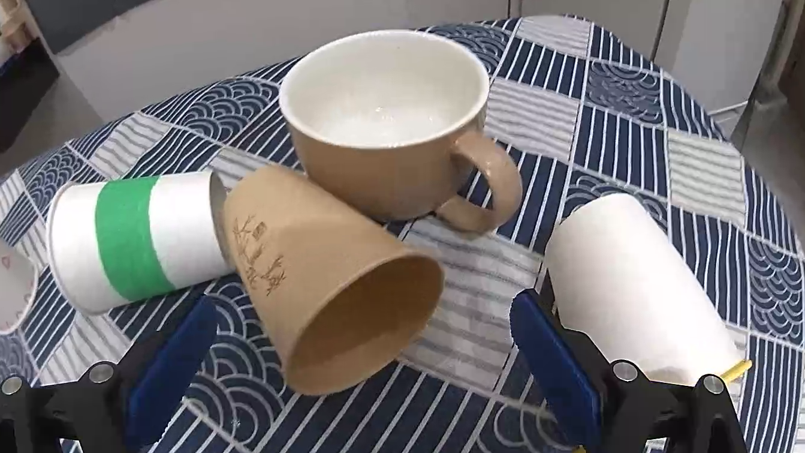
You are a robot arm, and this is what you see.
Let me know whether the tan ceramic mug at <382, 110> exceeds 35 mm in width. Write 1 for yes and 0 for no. 1
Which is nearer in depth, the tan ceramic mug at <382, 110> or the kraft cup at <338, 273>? kraft cup
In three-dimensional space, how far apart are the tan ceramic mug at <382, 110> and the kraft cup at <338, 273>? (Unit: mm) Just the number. 124
